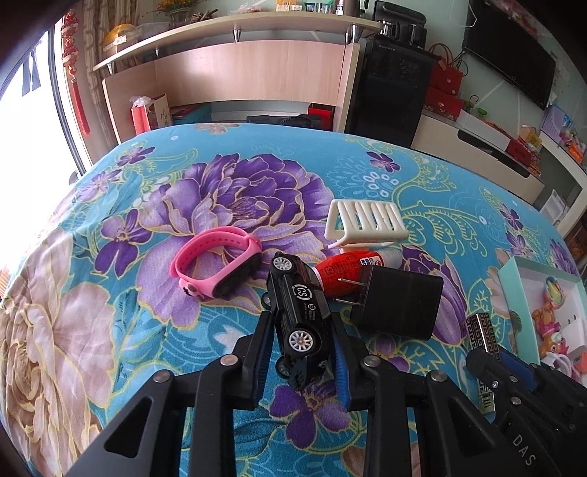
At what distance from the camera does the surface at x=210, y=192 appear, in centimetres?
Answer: 21 centimetres
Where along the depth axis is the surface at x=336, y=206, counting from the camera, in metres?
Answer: 0.14 metres
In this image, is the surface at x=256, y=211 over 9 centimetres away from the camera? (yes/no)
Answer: Yes
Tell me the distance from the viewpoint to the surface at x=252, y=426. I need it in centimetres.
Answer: 10 centimetres
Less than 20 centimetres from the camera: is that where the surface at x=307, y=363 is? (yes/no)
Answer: Yes
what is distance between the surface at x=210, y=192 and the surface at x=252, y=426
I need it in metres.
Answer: 0.20 metres
